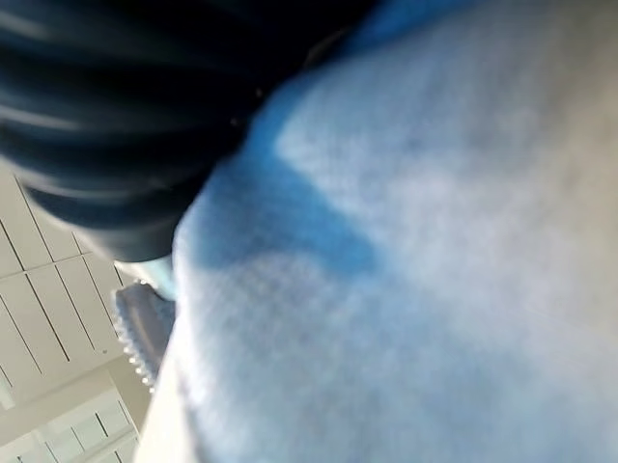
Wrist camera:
<question>Could you estimate how far the surface at column 455, row 411 is from the camera? Use cm. Format: JSON</question>
<answer>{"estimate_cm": 5}</answer>
<question>Could you estimate how far the surface at column 39, row 128 is from the camera? Use cm. Format: JSON</question>
<answer>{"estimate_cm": 6}</answer>
<question>Could you estimate how far the surface at column 274, row 272 is from the camera? Use cm. Format: JSON</question>
<answer>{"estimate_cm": 7}</answer>
<question>Could you estimate how far the surface at column 354, row 35 is from the camera? Use cm. Format: JSON</question>
<answer>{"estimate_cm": 6}</answer>
<question>Could you estimate how far the surface at column 323, row 258 is from the camera? Use cm. Format: JSON</question>
<answer>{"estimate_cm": 7}</answer>
